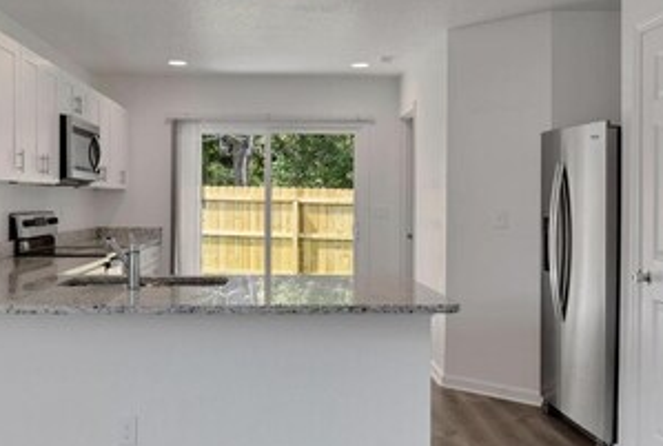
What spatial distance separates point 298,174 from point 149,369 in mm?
4325

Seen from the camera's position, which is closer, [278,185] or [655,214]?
[655,214]

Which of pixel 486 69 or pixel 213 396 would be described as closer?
pixel 213 396

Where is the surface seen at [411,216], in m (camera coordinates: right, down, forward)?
(0.70, -0.07, 7.01)

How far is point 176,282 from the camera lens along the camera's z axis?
150 inches

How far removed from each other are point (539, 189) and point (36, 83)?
2933 mm

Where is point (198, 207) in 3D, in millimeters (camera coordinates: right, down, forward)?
(-1198, -150, 7269)

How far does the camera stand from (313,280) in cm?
349

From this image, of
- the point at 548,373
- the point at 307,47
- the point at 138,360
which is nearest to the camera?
the point at 138,360

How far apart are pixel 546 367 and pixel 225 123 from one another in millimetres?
3719

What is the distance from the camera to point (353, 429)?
3.09 meters

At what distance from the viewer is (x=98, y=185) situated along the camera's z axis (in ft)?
19.8

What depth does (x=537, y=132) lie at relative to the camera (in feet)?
15.8

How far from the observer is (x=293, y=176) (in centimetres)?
724

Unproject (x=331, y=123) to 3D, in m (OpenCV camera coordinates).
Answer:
(0.00, -0.90, 7.13)

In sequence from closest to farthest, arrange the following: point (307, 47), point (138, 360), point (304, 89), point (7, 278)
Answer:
point (138, 360) < point (7, 278) < point (307, 47) < point (304, 89)

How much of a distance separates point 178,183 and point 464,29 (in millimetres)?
3188

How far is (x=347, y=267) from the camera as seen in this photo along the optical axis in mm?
7269

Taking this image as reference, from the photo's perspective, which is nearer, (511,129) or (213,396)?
(213,396)

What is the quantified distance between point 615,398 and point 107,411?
7.72ft

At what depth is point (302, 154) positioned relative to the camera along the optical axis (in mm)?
7224

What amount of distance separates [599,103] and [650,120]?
4.56 ft

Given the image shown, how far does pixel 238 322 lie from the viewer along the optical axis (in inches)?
120
